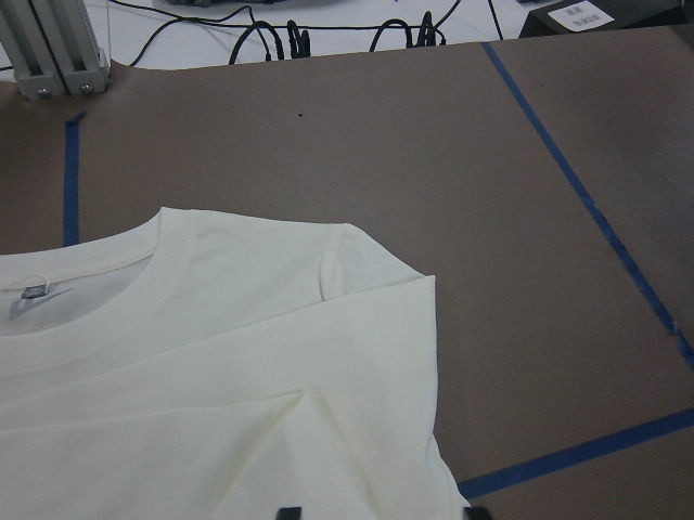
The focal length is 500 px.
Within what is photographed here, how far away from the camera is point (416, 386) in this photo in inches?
12.36

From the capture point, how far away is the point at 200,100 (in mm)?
441

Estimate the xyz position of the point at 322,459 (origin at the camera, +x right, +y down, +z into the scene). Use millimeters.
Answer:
(-14, 111, 285)

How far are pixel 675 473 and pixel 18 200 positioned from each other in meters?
0.472

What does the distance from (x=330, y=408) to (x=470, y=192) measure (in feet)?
0.699

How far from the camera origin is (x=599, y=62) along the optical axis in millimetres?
534

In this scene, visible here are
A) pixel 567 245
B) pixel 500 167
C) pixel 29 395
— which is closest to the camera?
pixel 29 395

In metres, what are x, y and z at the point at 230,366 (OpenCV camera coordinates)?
(-0.072, 0.064, 0.310)

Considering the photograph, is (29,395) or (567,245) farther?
(567,245)

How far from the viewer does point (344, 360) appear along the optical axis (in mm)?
320

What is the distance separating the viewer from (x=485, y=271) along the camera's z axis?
1.218 feet

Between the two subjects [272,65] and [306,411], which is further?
[272,65]

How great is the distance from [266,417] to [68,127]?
290 mm

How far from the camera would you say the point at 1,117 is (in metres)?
0.405

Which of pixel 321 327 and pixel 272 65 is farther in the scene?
pixel 272 65

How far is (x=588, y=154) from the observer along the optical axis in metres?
0.452

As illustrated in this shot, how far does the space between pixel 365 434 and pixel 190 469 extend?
100mm

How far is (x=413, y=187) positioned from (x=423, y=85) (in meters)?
0.134

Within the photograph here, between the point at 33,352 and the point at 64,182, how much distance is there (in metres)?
0.138

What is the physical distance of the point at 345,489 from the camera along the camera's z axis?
0.906 ft

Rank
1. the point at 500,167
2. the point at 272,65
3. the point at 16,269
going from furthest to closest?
1. the point at 272,65
2. the point at 500,167
3. the point at 16,269

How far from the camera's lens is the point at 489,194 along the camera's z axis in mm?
414

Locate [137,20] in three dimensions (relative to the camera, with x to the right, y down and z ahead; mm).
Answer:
(-280, -324, 669)
